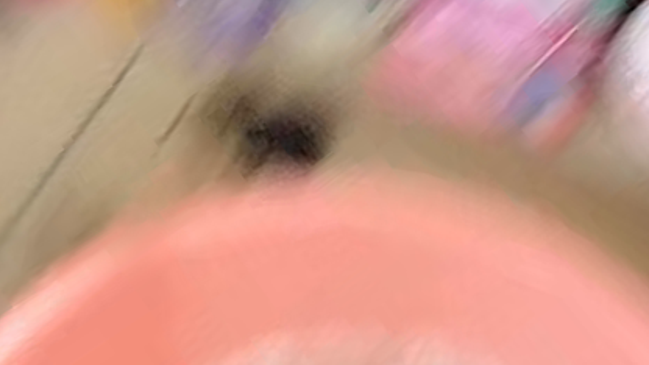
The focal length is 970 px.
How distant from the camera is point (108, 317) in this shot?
1.999 feet

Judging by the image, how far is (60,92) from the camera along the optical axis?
872mm

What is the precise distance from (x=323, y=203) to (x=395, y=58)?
21.2 centimetres

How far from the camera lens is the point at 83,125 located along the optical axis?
0.872 metres

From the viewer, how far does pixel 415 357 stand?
2.122 feet

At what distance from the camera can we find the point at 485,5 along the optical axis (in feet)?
2.534

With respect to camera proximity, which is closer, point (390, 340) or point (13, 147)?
point (390, 340)

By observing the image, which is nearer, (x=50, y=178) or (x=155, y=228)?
(x=155, y=228)

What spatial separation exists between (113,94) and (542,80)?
0.384 m

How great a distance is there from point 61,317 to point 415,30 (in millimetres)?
378

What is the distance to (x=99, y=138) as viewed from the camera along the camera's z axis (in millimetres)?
873

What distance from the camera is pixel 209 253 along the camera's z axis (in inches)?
25.18

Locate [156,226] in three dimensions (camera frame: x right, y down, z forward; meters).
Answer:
(-0.109, 0.029, 0.632)

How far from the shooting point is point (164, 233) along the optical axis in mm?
632

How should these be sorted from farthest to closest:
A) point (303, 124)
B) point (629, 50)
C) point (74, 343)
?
point (303, 124) → point (629, 50) → point (74, 343)

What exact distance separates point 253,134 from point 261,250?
207 millimetres

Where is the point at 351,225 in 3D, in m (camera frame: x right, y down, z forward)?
(0.018, 0.029, 0.647)

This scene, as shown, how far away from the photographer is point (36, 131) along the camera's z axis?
862 mm

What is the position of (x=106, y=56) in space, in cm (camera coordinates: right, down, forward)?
(-19.9, -11.5, 88.2)

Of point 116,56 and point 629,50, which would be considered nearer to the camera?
point 629,50

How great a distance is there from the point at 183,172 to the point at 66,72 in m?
0.152

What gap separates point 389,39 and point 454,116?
0.085 metres

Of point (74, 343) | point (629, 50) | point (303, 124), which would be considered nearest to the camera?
point (74, 343)
